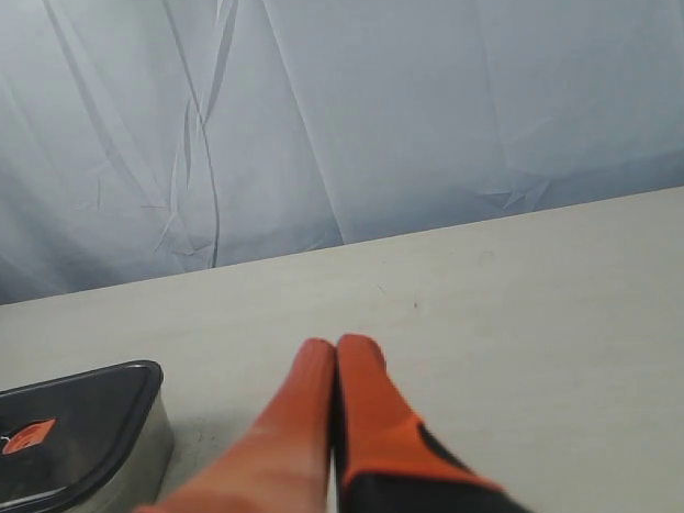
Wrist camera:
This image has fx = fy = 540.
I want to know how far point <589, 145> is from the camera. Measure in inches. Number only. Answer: 27.2
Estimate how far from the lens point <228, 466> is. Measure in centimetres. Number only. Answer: 7.1
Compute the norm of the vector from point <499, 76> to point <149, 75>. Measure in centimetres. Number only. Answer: 47.5
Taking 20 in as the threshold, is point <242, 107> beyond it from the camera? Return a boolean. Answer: True
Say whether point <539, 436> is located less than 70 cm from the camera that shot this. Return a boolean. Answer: True
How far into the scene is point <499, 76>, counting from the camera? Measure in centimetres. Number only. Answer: 67.4
